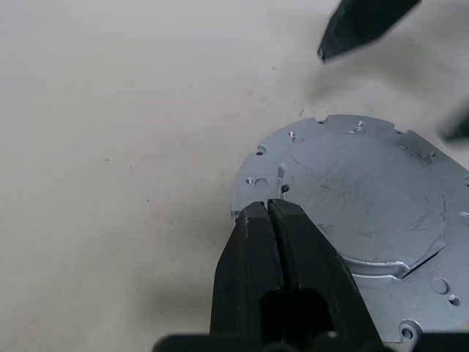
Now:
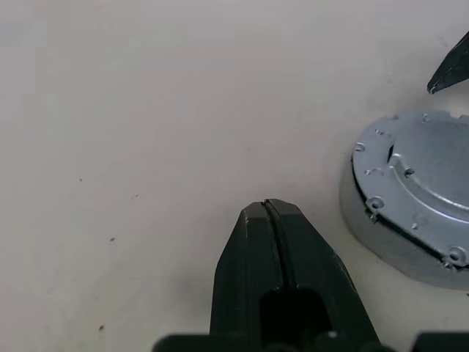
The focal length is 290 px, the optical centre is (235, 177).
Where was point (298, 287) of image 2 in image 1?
on the gripper
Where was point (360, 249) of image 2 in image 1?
hidden
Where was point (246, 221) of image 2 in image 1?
on the gripper
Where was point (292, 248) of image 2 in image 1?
on the gripper
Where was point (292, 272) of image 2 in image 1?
on the gripper
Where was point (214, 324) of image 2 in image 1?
on the gripper
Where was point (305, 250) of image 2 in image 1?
on the gripper
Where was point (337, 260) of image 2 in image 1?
on the gripper
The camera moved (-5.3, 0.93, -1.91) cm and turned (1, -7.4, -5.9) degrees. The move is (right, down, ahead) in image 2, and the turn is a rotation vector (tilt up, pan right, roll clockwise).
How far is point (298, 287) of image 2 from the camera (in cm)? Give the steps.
Match in image 1: it moves with the camera, so can't triangulate
Depth ≈ 5.8 cm
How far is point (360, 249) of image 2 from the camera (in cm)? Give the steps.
Match in image 1: hidden, so can't triangulate
Depth ≈ 14.0 cm
